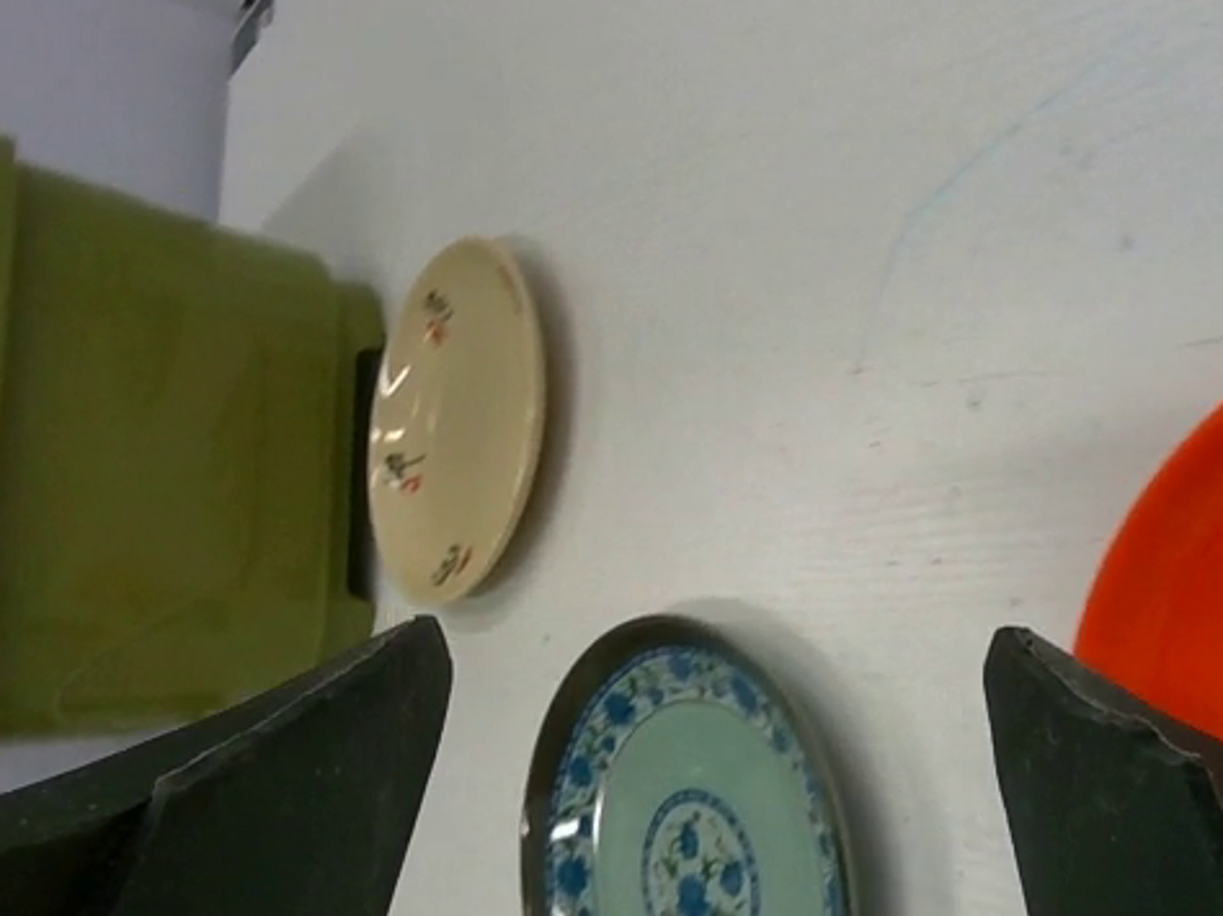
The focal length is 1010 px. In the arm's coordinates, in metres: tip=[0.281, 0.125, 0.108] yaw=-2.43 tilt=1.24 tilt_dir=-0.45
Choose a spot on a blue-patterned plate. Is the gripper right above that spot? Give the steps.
Blue-patterned plate: pixel (685, 860)
Spot straight below the gripper: (1068, 669)
Offset right in the image ≈ -0.128 m
Offset up in the image ≈ -0.053 m
Image right, in the arm's axes = (cos(yaw), sin(yaw)) = (cos(-2.43), sin(-2.43)) = (-0.757, -0.653)
Image up, in the arm's axes = (-sin(yaw), cos(yaw)) = (0.653, -0.757)
Move = offset right × image right + offset up × image up = -0.128 × (-0.757, -0.653) + (-0.053) × (0.653, -0.757) = (0.062, 0.124) m
Target = tip + move = (0.281, 0.125) + (0.062, 0.124) = (0.343, 0.249) m
Length of the move = √(0.062² + 0.124²) = 0.139 m
Lined up (within 0.02 m)? 0.139 ≥ 0.02, so no
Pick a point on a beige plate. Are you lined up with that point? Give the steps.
Beige plate: pixel (460, 383)
Spot straight below the gripper: (1068, 669)
Offset right in the image ≈ -0.281 m
Offset up in the image ≈ 0.127 m
Image right, in the arm's axes = (cos(yaw), sin(yaw)) = (cos(-2.43), sin(-2.43)) = (-0.757, -0.653)
Image up, in the arm's axes = (-sin(yaw), cos(yaw)) = (0.653, -0.757)
Move = offset right × image right + offset up × image up = -0.281 × (-0.757, -0.653) + 0.127 × (0.653, -0.757) = (0.296, 0.087) m
Target = tip + move = (0.281, 0.125) + (0.296, 0.087) = (0.577, 0.212) m
Length of the move = √(0.296² + 0.087²) = 0.309 m
Lined up (within 0.02 m)? 0.309 ≥ 0.02, so no
